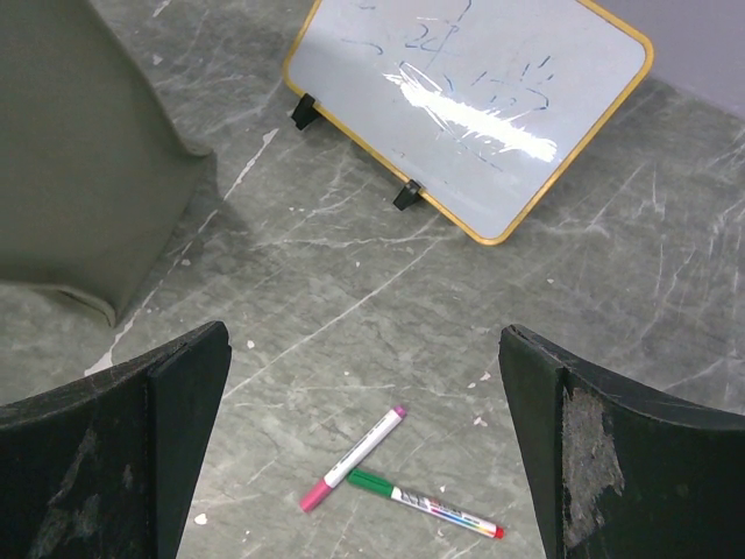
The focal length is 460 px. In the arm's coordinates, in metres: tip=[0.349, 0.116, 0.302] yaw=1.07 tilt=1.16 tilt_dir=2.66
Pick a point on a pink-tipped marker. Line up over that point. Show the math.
Pink-tipped marker: at (374, 437)
Where the gripper would land: (392, 379)
Error right in the image: about -0.016 m
Error up in the image: about -0.051 m
Image right, in the arm's axes = (cos(yaw), sin(yaw)) = (cos(1.07), sin(1.07)) = (0.480, 0.877)
Image up, in the arm's axes = (-sin(yaw), cos(yaw)) = (-0.877, 0.480)
Move = error right * image right + error up * image up = -0.016 * (0.480, 0.877) + (-0.051) * (-0.877, 0.480) = (0.037, -0.039) m
Goal = tip + move = (0.349, 0.116) + (0.037, -0.039) = (0.386, 0.077) m
Length of the move = sqrt(0.037^2 + (-0.039)^2) = 0.054 m
Lined up before the move (within 0.02 m)? 0.054 >= 0.02, so no
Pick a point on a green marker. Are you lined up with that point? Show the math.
Green marker: at (357, 478)
Where the gripper would land: (392, 379)
Error right in the image: about -0.031 m
Error up in the image: about -0.085 m
Image right, in the arm's axes = (cos(yaw), sin(yaw)) = (cos(1.07), sin(1.07)) = (0.480, 0.877)
Image up, in the arm's axes = (-sin(yaw), cos(yaw)) = (-0.877, 0.480)
Move = error right * image right + error up * image up = -0.031 * (0.480, 0.877) + (-0.085) * (-0.877, 0.480) = (0.060, -0.068) m
Goal = tip + move = (0.349, 0.116) + (0.060, -0.068) = (0.409, 0.048) m
Length of the move = sqrt(0.060^2 + (-0.068)^2) = 0.091 m
Lined up (within 0.02 m)? 0.091 >= 0.02, so no
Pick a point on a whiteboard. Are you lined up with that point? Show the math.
Whiteboard: at (477, 98)
Where the gripper would land: (392, 379)
Error right in the image: about 0.081 m
Error up in the image: about 0.246 m
Image right, in the arm's axes = (cos(yaw), sin(yaw)) = (cos(1.07), sin(1.07)) = (0.480, 0.877)
Image up, in the arm's axes = (-sin(yaw), cos(yaw)) = (-0.877, 0.480)
Move = error right * image right + error up * image up = 0.081 * (0.480, 0.877) + 0.246 * (-0.877, 0.480) = (-0.177, 0.189) m
Goal = tip + move = (0.349, 0.116) + (-0.177, 0.189) = (0.172, 0.305) m
Length of the move = sqrt((-0.177)^2 + 0.189^2) = 0.259 m
Lined up (within 0.02 m)? 0.259 >= 0.02, so no
